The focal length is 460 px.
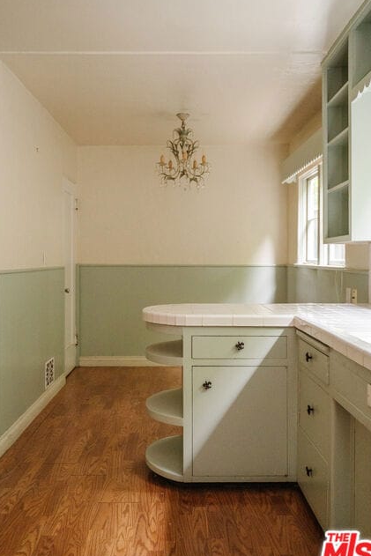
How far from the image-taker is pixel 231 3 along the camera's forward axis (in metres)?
2.28

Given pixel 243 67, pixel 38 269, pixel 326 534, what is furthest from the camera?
pixel 38 269

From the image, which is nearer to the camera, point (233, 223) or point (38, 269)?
point (38, 269)

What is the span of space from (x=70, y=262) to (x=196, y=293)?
146 centimetres

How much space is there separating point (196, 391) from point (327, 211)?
142cm

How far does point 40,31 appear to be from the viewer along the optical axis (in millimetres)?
2585

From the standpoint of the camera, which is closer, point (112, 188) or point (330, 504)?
point (330, 504)

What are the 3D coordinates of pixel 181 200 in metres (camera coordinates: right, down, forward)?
(-0.04, -0.90, 5.30)

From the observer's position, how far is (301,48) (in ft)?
9.28

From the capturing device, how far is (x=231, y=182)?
5.30m

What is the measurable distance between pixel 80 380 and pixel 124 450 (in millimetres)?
1909

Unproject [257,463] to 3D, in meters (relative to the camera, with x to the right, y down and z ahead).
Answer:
(0.37, 0.95, 2.40)

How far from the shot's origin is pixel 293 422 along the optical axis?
2.38 m

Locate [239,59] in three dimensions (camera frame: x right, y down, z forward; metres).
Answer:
(0.35, -1.42, 2.95)

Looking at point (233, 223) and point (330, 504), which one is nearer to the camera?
point (330, 504)

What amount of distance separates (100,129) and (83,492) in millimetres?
3446

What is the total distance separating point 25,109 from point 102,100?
0.64 meters

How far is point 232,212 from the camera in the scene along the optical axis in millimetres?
5322

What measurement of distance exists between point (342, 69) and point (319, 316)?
168cm

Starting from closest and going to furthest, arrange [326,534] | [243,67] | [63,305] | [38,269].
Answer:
[326,534], [243,67], [38,269], [63,305]

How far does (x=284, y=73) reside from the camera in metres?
3.23

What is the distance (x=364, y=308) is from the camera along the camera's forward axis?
268 cm

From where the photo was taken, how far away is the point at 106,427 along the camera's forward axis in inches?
133
